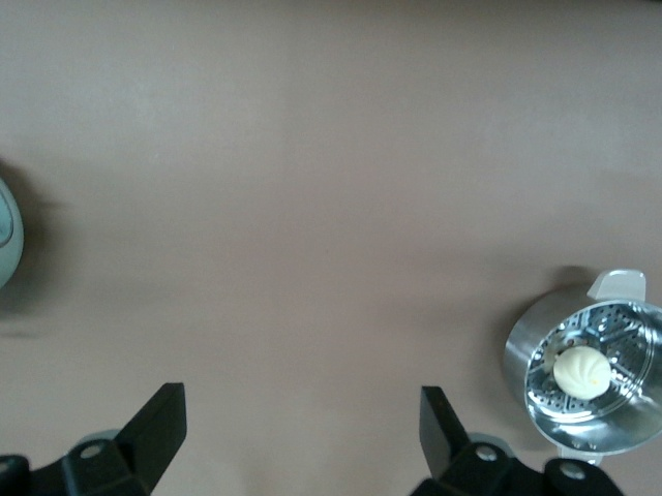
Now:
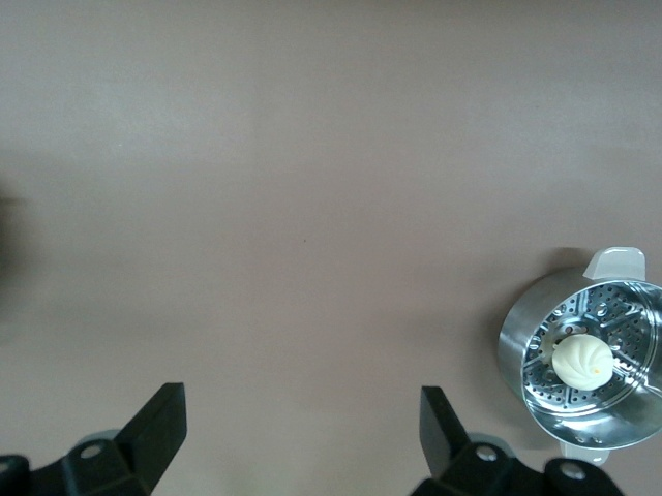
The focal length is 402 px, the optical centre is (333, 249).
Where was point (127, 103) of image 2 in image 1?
[165, 117]
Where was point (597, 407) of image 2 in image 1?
[593, 414]
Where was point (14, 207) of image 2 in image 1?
[56, 210]
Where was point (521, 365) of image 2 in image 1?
[526, 373]
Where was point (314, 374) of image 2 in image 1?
[330, 374]
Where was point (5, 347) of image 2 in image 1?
[43, 339]
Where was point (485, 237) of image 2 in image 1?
[496, 253]
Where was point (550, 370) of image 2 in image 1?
[551, 379]
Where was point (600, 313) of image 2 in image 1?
[601, 328]
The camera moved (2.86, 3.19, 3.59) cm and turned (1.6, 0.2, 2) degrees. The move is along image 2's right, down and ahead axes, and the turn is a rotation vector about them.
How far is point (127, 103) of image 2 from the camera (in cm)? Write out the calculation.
Match in image 1: (165, 117)
Lens distortion: small
With the camera's turn undone = (165, 117) rotated by (-1.6, -0.2, -2) degrees = (161, 135)
Disparity in x = 161 - 127 = 34 px
Pixels from centre = 161 - 333 = -172 px
Depth = (focal length * move right - pixels from centre * move ahead) / disparity = (402 * 2.86 - (-172) * 3.59) / 34 = (1149.72 - (-617.48)) / 34 = 1767.2 / 34 = 52.0 cm
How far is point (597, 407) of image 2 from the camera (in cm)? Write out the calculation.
Match in image 1: (593, 414)
Lens distortion: small
With the camera's turn undone = (593, 414) rotated by (-1.6, -0.2, -2) degrees = (600, 418)
Disparity in y = 418 - 407 = 11 px
Pixels from centre = 418 - 249 = 169 px
Depth = (focal length * move down - pixels from centre * move ahead) / disparity = (402 * 3.19 - 169 * 3.59) / 11 = (1282.38 - 606.71) / 11 = 675.67 / 11 = 61.4 cm
